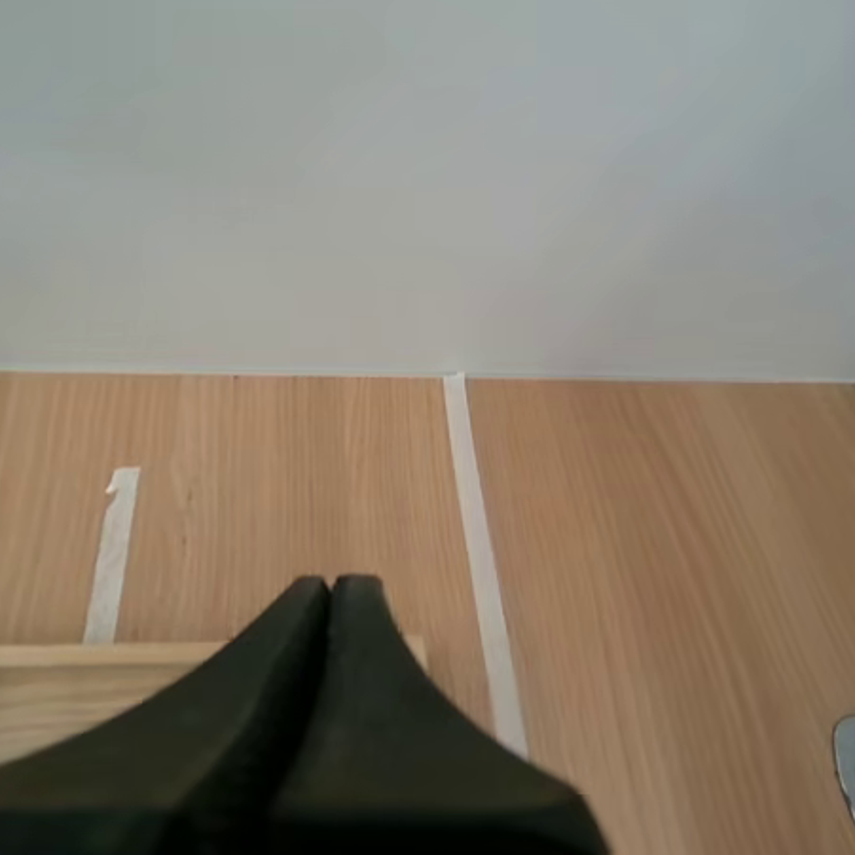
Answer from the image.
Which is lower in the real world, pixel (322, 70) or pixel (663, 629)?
Pixel (663, 629).
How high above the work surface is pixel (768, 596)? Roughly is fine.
0 cm.
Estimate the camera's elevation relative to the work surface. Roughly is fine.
31 cm.
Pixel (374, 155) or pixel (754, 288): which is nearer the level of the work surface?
Pixel (754, 288).
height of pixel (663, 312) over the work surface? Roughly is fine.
5 cm.
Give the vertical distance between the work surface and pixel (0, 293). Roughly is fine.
5 cm.
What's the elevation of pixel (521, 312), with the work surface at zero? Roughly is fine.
5 cm.
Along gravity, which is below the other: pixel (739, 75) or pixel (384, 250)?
Pixel (384, 250).
